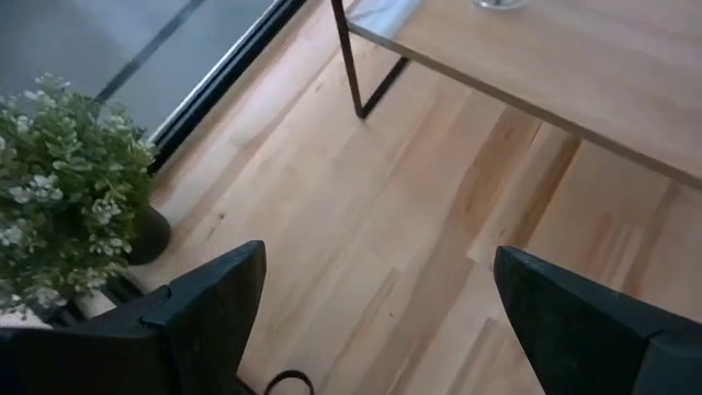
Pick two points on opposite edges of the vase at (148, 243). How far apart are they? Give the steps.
True span ≈ 5.9 cm
Opposite edges: (144, 263), (157, 211)
Span in the image = sqrt((157 - 144)^2 + (263 - 211)^2) = 54 px
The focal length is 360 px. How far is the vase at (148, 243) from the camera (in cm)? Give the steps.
Distance from the camera = focal length * true span / span in the image = 360 * 5.9 / 54 = 39.3 cm
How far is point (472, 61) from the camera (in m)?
0.264
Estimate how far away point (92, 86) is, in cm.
169.4
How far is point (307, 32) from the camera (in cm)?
48.8
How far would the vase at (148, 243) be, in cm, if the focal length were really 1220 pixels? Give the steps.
Distance from the camera = focal length * true span / span in the image = 1220 * 5.9 / 54 = 133.3 cm
